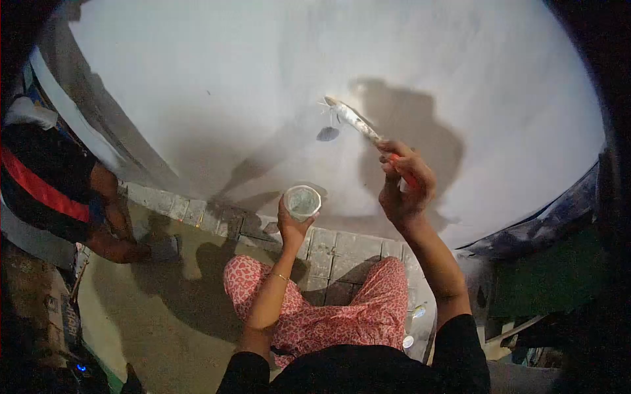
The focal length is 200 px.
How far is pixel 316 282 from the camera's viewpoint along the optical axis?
2.641 feet

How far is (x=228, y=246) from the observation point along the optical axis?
866 mm

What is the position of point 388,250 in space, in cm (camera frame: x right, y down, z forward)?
(39.0, 23.7, 85.2)

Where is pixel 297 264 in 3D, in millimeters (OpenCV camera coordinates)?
(-28, 286, 848)

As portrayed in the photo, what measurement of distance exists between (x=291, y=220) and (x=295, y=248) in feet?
0.222

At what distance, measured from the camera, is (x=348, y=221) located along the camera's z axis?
893mm

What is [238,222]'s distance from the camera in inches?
35.80

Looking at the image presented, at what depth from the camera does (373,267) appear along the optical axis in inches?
29.30

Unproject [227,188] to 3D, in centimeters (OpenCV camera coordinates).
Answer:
(-30.3, -4.2, 76.1)

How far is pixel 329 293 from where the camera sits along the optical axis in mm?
781

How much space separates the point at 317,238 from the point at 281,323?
1.615 ft

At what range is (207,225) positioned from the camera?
35.32 inches

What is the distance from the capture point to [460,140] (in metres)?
0.303

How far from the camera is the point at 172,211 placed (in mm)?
912

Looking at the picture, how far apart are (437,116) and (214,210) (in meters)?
0.986

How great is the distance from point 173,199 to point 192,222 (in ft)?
0.682
